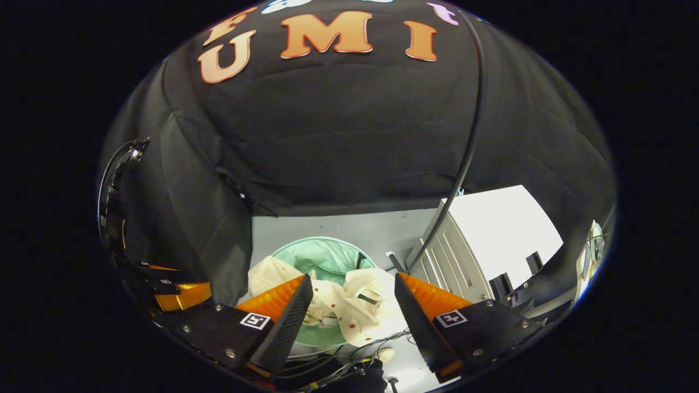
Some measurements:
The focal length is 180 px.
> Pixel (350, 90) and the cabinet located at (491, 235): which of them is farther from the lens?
Pixel (350, 90)
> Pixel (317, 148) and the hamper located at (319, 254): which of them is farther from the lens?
Pixel (317, 148)
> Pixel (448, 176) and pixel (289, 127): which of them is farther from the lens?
Pixel (448, 176)
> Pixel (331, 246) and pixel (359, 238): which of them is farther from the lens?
Pixel (359, 238)
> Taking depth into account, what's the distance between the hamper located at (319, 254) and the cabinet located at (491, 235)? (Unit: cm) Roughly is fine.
About 62 centimeters
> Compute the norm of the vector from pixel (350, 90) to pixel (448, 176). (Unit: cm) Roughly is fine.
About 85 centimeters
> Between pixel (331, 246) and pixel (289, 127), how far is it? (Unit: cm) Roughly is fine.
About 60 centimeters
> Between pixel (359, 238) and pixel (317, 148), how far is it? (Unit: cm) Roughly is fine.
About 70 centimeters
